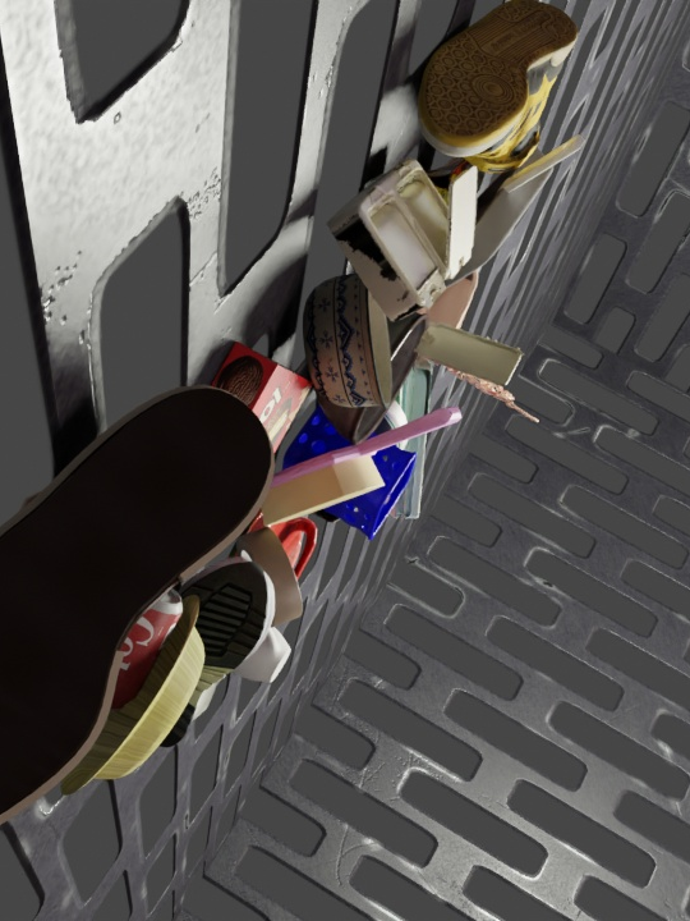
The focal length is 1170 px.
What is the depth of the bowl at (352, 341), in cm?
95.7
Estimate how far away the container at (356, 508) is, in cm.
121.3
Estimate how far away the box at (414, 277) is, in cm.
92.1
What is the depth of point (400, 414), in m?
1.348
